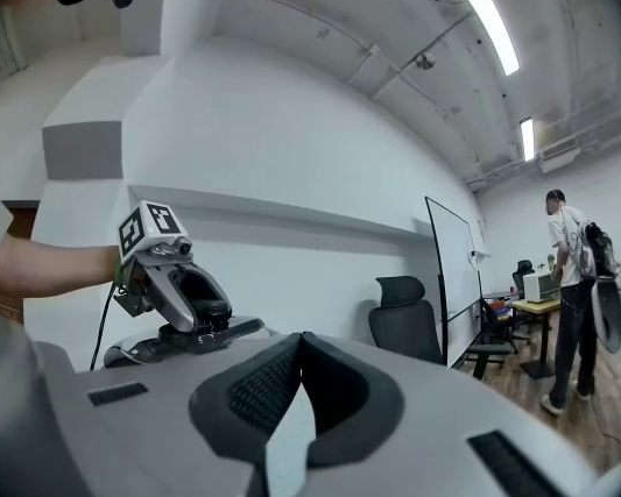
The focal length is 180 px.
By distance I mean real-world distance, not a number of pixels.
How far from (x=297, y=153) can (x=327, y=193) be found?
0.868ft

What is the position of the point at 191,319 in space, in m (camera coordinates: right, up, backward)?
(-0.126, -0.076, -0.159)

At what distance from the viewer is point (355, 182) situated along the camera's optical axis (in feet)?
3.304

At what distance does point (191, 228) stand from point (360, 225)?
89.1cm

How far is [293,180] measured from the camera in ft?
2.563

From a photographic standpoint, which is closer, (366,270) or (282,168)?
(282,168)

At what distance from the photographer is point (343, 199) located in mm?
915

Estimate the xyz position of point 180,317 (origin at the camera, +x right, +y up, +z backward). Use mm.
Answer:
(-139, -74, -155)

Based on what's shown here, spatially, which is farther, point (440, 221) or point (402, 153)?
point (402, 153)

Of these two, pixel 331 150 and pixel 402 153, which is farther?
pixel 402 153

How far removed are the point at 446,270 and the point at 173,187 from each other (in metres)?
1.601

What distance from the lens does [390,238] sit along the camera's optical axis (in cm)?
130.4

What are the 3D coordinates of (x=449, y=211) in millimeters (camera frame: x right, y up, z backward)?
(1298, 344, -1395)

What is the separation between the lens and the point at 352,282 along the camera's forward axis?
40.16 inches

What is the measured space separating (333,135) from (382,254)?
2.874 feet

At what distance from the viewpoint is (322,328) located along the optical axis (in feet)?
2.826

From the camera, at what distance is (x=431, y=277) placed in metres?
1.537

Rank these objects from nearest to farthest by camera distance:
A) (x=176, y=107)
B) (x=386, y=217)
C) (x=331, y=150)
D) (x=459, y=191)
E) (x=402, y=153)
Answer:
1. (x=176, y=107)
2. (x=331, y=150)
3. (x=386, y=217)
4. (x=402, y=153)
5. (x=459, y=191)

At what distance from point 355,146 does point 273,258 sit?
0.967 m

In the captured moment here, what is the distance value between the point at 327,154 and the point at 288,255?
62.5cm

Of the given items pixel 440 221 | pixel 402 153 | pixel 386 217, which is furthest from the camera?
pixel 402 153

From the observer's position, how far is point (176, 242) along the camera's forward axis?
218mm

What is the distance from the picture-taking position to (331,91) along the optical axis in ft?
3.904
